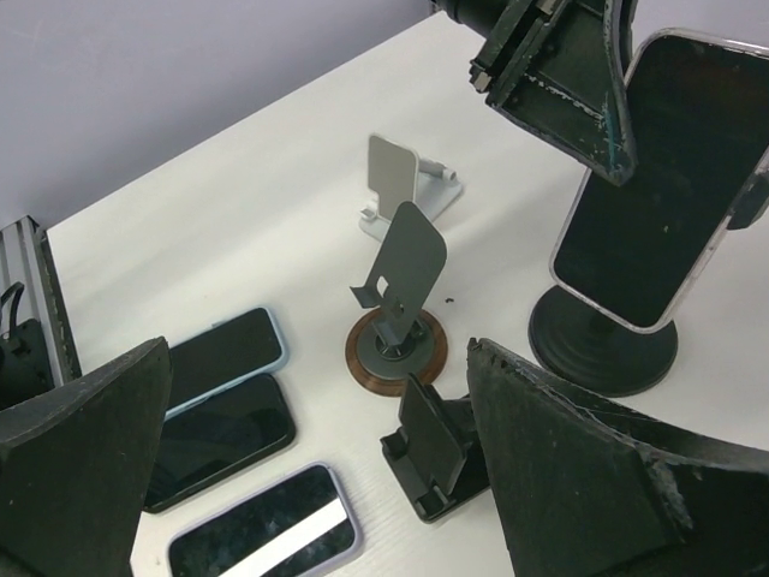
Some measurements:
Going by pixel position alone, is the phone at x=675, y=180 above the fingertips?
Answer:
Yes.
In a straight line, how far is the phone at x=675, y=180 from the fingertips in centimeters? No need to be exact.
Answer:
That's about 23cm.
